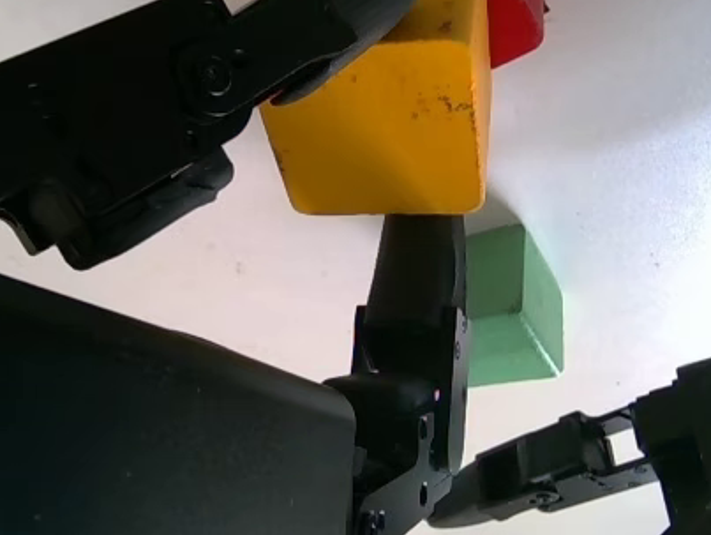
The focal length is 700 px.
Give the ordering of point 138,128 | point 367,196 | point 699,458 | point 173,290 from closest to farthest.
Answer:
point 138,128 < point 367,196 < point 699,458 < point 173,290

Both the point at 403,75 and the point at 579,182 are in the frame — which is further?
the point at 579,182

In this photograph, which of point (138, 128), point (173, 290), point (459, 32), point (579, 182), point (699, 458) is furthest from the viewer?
point (173, 290)

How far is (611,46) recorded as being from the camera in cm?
23.6

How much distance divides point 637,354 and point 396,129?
0.861 ft

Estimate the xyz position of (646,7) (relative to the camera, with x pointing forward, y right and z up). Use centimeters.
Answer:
(22.3, 9.2, 8.3)

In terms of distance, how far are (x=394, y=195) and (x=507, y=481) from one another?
181 mm

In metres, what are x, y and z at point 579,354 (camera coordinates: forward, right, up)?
(0.370, 0.114, -0.044)

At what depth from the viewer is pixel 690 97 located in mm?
246

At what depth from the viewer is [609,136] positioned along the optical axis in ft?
0.866

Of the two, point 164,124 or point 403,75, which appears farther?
point 403,75

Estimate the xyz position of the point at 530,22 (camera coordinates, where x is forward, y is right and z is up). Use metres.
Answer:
(0.178, 0.045, 0.063)

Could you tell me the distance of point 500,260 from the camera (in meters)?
0.300

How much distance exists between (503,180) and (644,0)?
89 mm

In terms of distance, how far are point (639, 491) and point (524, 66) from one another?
33.7cm

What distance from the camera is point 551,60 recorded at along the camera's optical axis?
24.3 centimetres

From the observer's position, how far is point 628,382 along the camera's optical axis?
1.250 ft

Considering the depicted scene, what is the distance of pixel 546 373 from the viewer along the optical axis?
0.307 meters

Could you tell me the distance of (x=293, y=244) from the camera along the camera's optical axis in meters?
0.337

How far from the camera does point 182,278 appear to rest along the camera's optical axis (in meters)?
0.372

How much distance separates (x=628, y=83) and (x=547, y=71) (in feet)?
0.091

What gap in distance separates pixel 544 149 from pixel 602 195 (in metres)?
0.033
